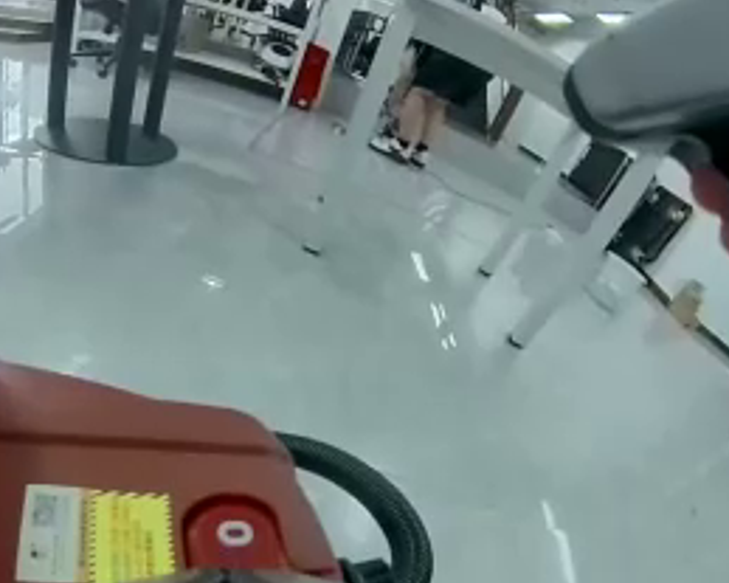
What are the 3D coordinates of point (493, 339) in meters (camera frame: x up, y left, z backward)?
(-0.139, -0.402, -1.364)

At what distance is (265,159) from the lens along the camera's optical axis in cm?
189.4

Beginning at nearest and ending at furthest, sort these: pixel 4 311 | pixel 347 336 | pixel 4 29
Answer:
pixel 4 311 < pixel 347 336 < pixel 4 29

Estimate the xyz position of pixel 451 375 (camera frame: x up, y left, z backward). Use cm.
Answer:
(-20.3, -22.0, -107.9)

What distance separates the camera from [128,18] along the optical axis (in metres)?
1.06

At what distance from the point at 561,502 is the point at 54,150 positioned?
1771 millimetres

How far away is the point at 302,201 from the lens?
1607mm

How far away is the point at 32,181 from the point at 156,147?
22.98 inches

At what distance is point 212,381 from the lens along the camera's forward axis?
2.286ft

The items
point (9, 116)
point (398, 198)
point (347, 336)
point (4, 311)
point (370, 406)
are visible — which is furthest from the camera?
point (398, 198)

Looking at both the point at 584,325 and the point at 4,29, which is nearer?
the point at 584,325

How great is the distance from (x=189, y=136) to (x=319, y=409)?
60.50 inches

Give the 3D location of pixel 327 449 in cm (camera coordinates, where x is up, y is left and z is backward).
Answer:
(-16.2, 3.2, -42.3)

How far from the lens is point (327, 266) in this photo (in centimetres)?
124.7

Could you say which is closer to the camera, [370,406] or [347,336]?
[370,406]

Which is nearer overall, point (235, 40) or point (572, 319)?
point (572, 319)

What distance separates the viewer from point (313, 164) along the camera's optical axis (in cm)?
209.5

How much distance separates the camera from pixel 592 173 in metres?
4.83

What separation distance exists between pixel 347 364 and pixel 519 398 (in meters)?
0.53

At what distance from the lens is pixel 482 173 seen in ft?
14.20

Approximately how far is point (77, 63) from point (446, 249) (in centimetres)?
267.9

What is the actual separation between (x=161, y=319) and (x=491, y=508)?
2.425ft

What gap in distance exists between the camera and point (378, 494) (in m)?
0.36
